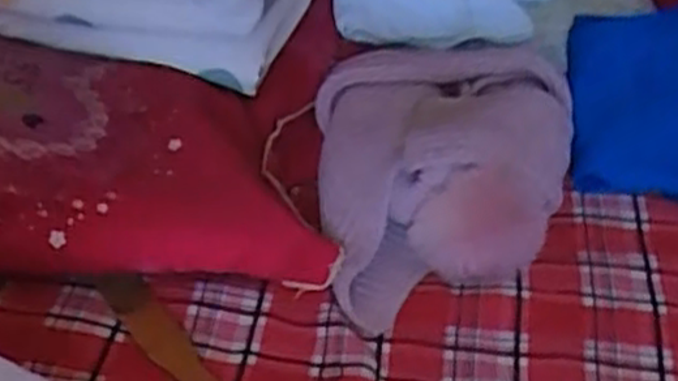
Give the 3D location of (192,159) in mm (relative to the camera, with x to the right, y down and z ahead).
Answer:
(-131, -27, 821)

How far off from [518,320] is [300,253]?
182 mm

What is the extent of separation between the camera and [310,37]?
1050mm

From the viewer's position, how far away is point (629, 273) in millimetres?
750

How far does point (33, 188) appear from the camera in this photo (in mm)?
736

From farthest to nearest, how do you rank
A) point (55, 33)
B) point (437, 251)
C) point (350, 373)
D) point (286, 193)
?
point (55, 33) → point (286, 193) → point (437, 251) → point (350, 373)

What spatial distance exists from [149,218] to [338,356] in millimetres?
183

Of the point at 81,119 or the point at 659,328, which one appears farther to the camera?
the point at 81,119

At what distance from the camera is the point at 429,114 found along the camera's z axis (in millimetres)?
862

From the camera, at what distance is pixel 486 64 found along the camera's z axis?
2.953 feet

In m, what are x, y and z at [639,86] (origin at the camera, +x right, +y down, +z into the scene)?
(0.305, -0.105, 0.930)

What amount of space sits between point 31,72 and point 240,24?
201 mm

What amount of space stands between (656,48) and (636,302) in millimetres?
357

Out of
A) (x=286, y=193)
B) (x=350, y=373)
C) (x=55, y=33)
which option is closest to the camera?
(x=350, y=373)

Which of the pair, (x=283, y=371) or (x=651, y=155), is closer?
(x=283, y=371)

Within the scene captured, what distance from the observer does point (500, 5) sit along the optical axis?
116.5cm

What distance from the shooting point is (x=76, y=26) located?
0.912 m

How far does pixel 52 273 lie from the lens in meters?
0.736

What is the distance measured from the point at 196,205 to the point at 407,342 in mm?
197

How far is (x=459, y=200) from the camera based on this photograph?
2.483ft

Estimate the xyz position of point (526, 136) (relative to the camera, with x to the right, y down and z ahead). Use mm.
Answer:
(156, -45, 765)

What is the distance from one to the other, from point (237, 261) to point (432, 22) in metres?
0.501

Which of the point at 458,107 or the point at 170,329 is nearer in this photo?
the point at 170,329
